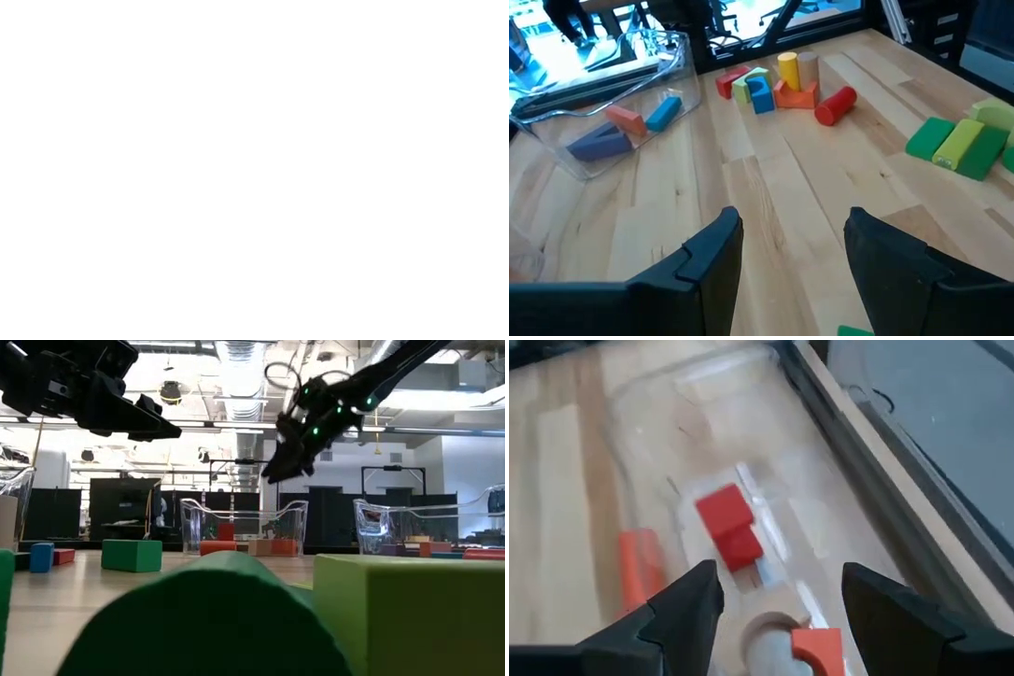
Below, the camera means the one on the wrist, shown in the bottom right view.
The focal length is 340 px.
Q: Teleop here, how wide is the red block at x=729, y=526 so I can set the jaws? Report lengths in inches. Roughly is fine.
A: around 1 in
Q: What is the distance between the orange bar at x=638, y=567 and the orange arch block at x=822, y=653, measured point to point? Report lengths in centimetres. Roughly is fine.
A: around 14 cm
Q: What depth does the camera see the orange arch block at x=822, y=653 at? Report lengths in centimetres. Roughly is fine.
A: around 18 cm
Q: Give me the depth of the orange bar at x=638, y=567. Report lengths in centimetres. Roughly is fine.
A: around 24 cm
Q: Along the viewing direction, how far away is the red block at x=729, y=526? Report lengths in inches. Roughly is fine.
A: around 8 in
